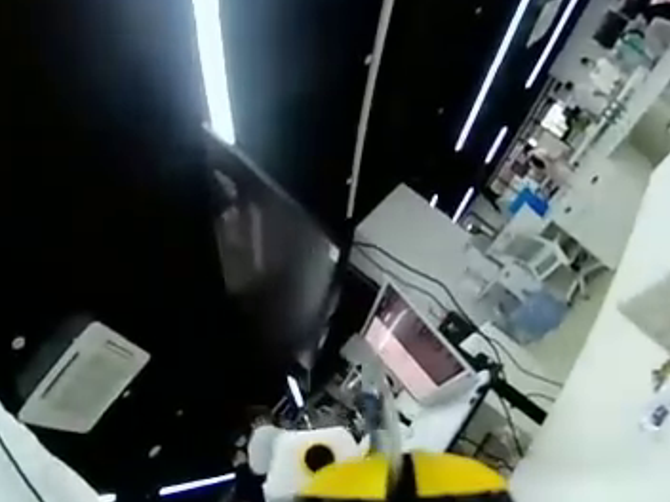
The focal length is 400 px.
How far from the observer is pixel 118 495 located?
378.7cm

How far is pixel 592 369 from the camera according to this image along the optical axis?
0.53m

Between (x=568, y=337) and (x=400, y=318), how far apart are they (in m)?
2.58

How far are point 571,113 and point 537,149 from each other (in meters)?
0.76

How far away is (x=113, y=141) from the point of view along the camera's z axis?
190.2 centimetres

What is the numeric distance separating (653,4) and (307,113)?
3.63 m

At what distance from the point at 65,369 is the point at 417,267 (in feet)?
12.27

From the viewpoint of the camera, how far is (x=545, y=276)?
3206 mm

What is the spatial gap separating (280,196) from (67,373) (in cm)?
259.6

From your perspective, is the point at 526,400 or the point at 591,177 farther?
the point at 591,177

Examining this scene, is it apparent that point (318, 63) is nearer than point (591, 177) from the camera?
No

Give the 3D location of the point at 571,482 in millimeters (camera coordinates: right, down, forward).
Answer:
(275, 280, 358)

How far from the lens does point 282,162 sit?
3.31m

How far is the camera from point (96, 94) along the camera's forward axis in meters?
1.64

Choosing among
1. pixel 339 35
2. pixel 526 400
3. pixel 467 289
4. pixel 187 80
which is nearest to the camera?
pixel 526 400

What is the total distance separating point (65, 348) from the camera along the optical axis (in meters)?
2.15

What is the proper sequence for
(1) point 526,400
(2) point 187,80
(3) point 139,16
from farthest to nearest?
(2) point 187,80, (3) point 139,16, (1) point 526,400

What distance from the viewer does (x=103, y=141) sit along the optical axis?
1853mm

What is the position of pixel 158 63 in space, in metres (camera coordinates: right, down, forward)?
(-0.962, -0.981, 1.799)

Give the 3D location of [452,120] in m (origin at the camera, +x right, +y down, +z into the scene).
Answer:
(1.437, -1.684, 4.744)

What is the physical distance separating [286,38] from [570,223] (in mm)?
2435

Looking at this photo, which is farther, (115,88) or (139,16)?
(115,88)

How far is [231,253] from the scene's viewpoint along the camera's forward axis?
971mm
